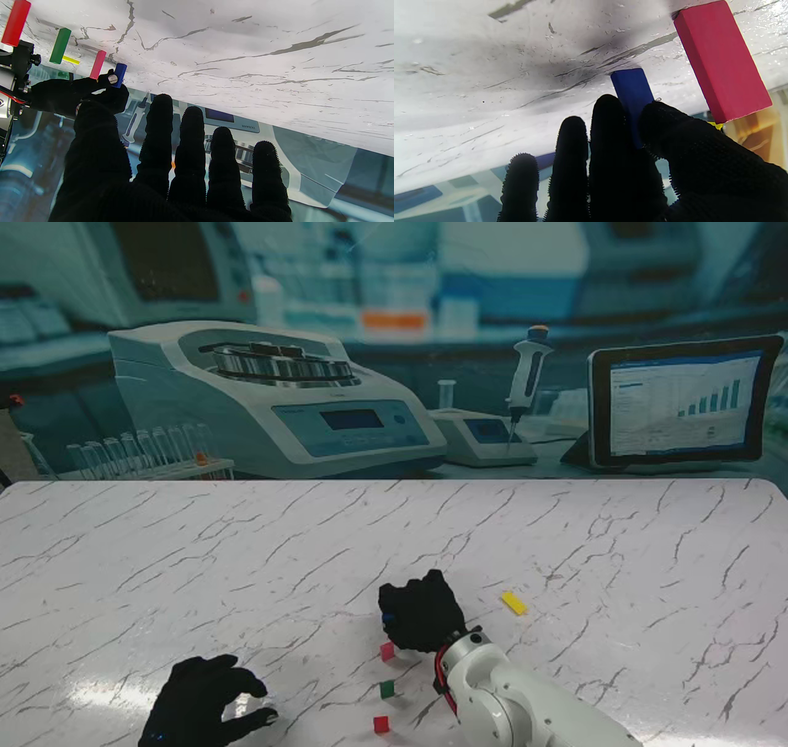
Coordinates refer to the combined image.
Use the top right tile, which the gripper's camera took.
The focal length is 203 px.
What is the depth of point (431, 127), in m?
0.100
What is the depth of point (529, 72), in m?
0.078
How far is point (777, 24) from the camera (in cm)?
11.2
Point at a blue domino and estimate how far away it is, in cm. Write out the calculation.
Position in the image: (630, 87)
Endpoints: (625, 110), (654, 99)
Size in pixels = √((654 − 625)² + (110 − 99)²) = 31 px
Physical size ≈ 1.7 cm
Distance from the camera = focal length × physical size ÷ size in pixels = 203 × 1.7 ÷ 31 = 11.1 cm
